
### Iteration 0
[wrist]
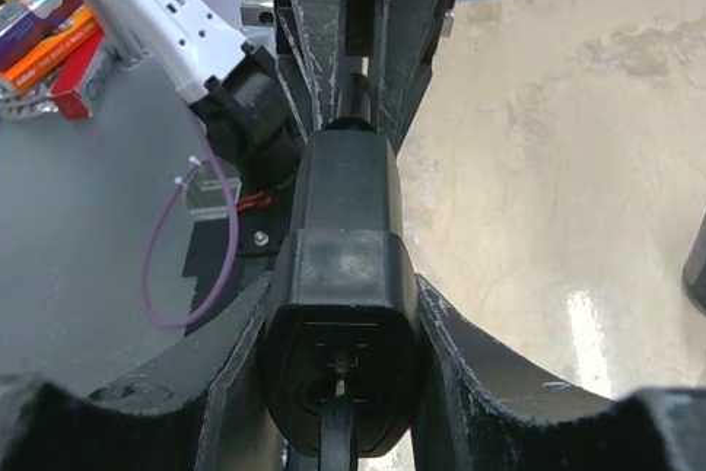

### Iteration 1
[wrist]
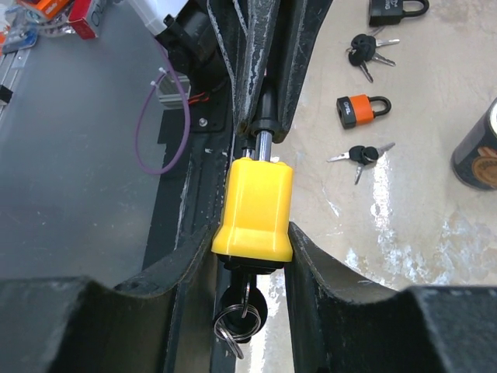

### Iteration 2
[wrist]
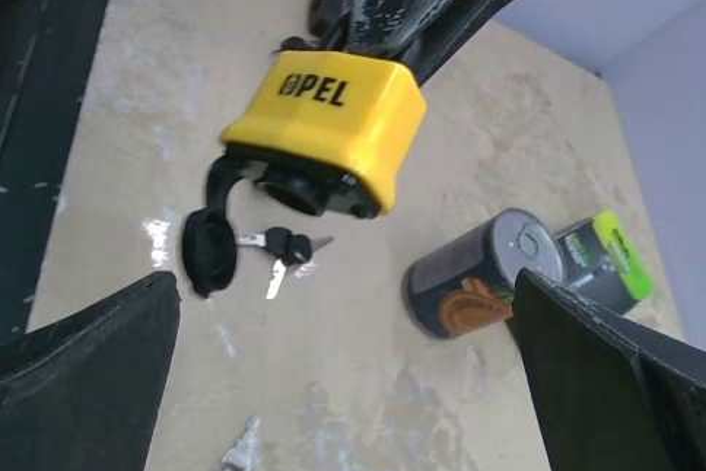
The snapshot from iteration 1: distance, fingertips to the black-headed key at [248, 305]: 0.044 metres
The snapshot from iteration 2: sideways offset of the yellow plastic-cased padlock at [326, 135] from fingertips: 0.004 metres left
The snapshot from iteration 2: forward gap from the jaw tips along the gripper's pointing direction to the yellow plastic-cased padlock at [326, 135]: 0.022 metres
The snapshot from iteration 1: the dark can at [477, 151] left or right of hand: right
